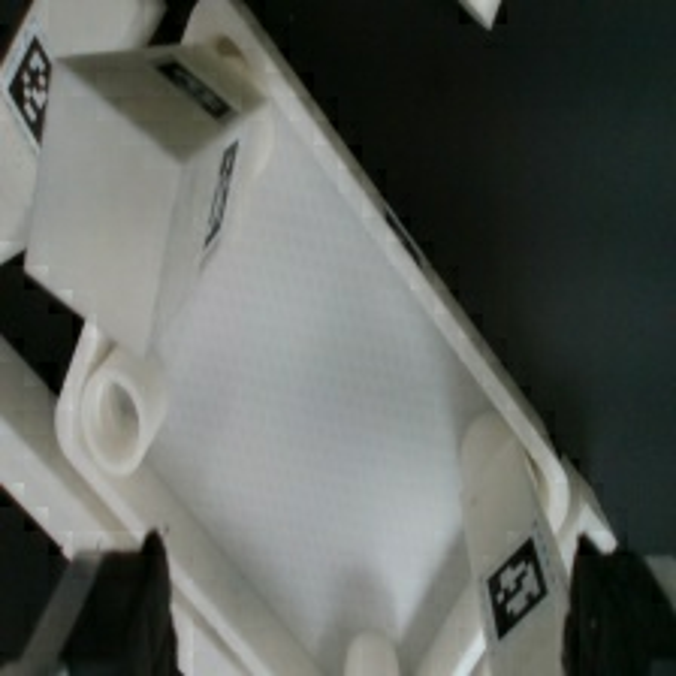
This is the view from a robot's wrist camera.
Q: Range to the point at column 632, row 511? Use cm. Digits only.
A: 25.8
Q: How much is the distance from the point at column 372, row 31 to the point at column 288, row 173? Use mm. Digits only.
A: 55
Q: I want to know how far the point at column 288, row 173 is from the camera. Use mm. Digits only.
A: 235
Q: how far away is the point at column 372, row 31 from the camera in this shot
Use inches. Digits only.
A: 8.7
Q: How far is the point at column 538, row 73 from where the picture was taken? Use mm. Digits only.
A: 221
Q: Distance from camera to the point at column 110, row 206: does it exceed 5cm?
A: Yes
